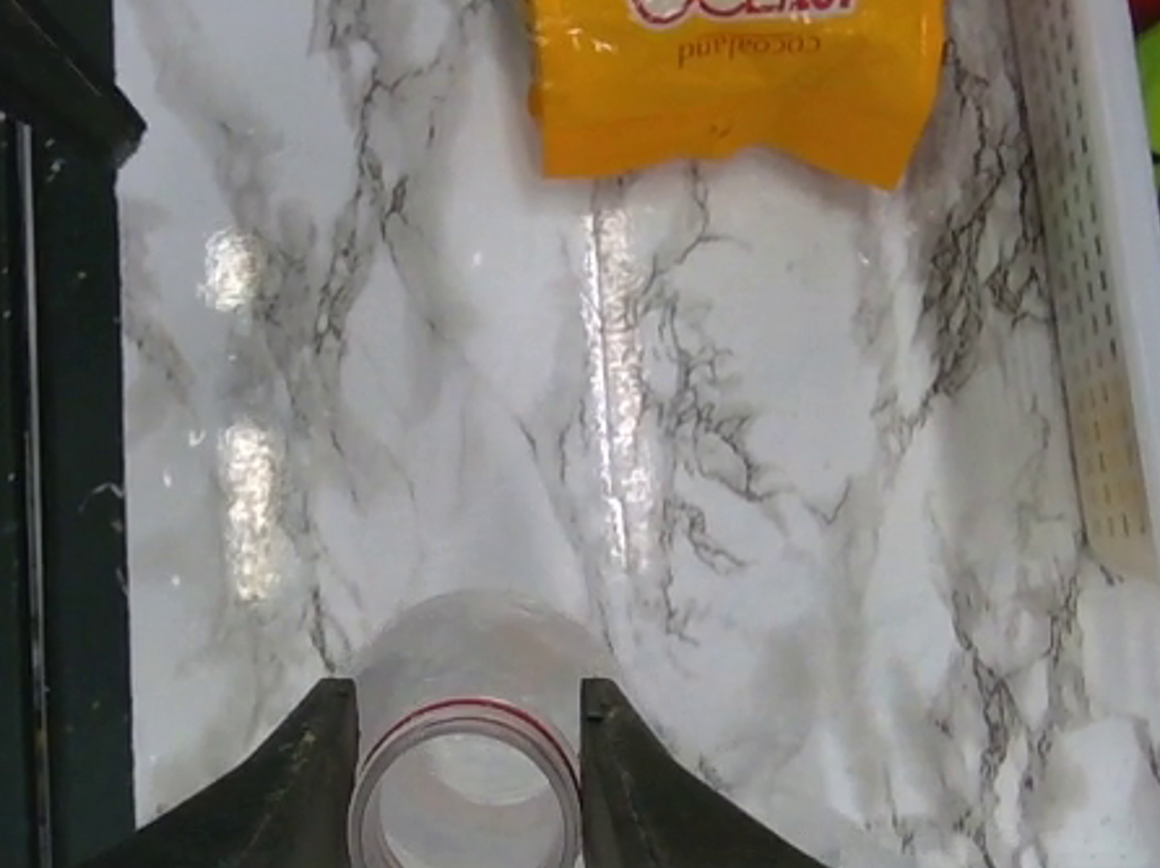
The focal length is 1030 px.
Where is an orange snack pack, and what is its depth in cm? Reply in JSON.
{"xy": [677, 45], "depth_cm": 30.8}
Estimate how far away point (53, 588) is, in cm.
36.4
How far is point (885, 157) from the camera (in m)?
0.336
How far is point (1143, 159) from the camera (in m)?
0.260
